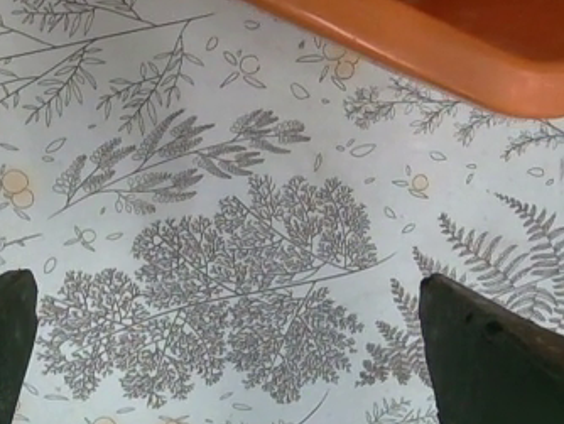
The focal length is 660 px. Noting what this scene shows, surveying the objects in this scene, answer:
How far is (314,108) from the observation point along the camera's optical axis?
283mm

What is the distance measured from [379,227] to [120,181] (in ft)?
0.38

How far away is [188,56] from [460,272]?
6.37 inches

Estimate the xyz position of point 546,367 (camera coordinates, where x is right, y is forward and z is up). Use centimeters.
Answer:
(3.6, 9.2, -2.1)

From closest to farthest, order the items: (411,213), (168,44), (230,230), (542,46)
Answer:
(542,46)
(168,44)
(230,230)
(411,213)

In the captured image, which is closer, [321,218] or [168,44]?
[168,44]

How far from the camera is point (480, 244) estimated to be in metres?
0.32

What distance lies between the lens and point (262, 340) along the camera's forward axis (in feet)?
0.98

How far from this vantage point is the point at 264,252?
0.29m

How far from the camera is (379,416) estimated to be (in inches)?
12.77

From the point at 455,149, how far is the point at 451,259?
52 millimetres

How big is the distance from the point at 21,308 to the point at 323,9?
0.10m

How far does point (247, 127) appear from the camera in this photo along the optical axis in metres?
0.28

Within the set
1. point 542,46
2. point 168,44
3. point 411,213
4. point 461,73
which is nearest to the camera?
point 461,73

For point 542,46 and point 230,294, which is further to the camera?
point 230,294

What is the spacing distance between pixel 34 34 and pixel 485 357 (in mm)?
208

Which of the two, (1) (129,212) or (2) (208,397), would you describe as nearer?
(1) (129,212)

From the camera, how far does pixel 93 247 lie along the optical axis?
0.888ft

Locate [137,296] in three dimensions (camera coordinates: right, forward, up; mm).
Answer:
(-62, 280, -36)

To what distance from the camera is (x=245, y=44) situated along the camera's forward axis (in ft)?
0.88

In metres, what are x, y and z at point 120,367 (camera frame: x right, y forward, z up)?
(-0.071, 0.285, -0.068)

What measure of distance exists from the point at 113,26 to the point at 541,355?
0.689ft

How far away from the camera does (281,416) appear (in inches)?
12.23
